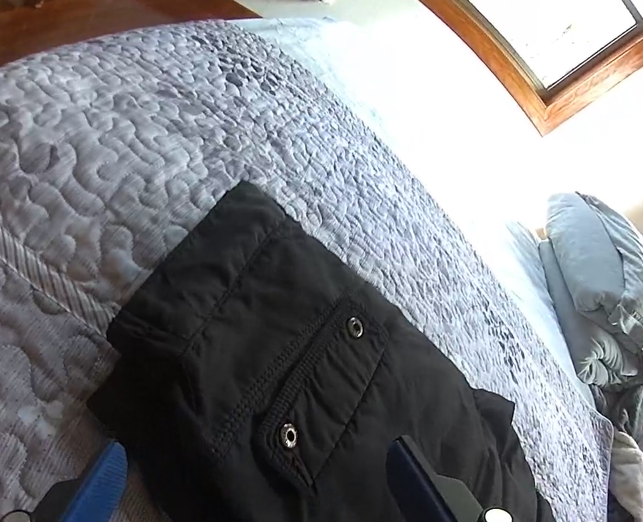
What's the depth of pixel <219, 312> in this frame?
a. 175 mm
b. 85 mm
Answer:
a
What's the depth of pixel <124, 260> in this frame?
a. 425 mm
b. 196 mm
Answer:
b
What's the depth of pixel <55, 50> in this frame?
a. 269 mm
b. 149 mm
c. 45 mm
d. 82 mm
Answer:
a
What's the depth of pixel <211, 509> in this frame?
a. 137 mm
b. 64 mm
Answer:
a
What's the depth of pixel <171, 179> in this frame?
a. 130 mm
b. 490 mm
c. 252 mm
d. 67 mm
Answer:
c
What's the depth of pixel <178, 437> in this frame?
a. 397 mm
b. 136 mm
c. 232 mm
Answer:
b
